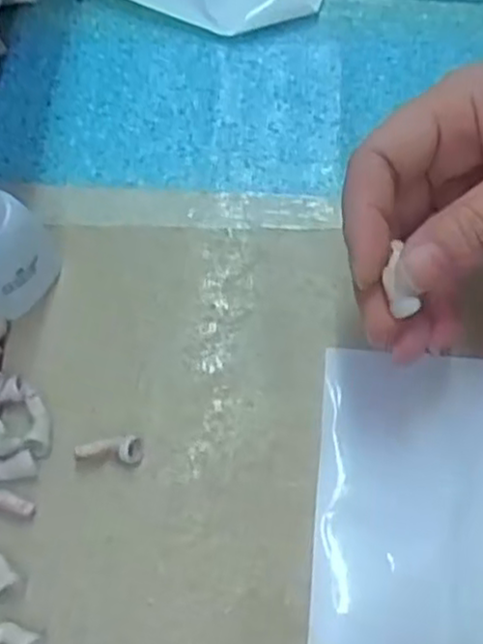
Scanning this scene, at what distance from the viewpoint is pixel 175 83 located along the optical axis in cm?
34.2

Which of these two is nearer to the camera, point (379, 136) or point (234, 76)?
point (379, 136)

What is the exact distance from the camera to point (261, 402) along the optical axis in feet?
0.880

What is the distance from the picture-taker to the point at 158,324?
0.934 ft

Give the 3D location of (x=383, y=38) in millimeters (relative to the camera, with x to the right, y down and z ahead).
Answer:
(69, -138, 353)

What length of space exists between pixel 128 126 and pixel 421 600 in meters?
0.232

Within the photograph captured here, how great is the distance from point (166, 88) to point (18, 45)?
0.243ft

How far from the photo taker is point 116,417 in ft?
0.875

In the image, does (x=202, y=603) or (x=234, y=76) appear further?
(x=234, y=76)

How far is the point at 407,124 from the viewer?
231mm

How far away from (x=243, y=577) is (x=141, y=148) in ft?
0.621

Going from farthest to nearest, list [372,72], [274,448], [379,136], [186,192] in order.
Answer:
1. [372,72]
2. [186,192]
3. [274,448]
4. [379,136]

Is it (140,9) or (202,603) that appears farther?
(140,9)

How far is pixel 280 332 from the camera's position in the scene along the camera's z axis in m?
0.282

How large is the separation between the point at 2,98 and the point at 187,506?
0.684 feet

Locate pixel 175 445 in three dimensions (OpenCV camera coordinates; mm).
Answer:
(-24, 45, 261)

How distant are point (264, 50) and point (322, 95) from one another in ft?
0.123

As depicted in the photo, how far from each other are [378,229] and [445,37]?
7.13 inches

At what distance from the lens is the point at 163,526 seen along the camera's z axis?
0.248 m

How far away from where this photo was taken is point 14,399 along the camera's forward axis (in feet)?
0.866

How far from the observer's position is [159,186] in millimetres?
315

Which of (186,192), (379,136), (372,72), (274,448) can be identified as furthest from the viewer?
(372,72)

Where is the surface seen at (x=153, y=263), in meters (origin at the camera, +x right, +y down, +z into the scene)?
(-0.036, -0.024, 0.298)
